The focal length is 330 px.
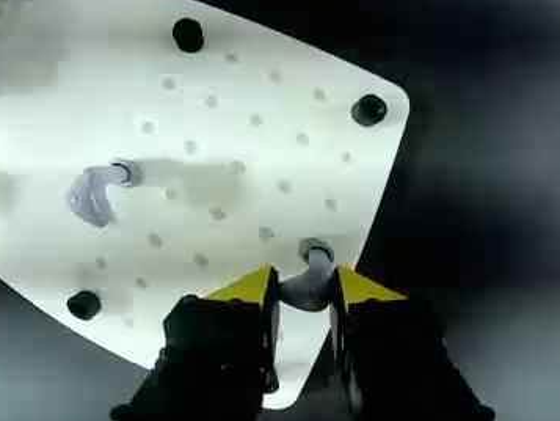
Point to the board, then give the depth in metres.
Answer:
[242,91], 0.127 metres

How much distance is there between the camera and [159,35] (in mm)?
121

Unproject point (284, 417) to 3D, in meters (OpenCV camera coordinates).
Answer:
(-0.001, 0.106, 0.146)

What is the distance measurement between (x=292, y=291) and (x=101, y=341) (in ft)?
0.316

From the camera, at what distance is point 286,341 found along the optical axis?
0.136m

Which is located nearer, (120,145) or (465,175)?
(120,145)

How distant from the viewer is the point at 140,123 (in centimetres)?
12.3

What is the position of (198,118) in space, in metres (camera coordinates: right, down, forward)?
(-0.033, -0.035, 0.126)

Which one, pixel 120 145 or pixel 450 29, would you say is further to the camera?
pixel 450 29

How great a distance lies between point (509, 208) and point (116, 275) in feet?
0.649

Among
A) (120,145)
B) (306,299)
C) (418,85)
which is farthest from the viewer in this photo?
(418,85)

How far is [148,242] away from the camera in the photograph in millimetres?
127

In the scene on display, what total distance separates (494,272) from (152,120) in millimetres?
186

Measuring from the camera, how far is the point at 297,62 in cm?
12.9

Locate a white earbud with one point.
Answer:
(305, 277)

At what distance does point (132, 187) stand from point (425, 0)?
17.4cm

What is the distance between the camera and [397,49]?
0.463ft

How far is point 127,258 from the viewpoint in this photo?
0.415 ft

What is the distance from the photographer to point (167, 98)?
124 millimetres
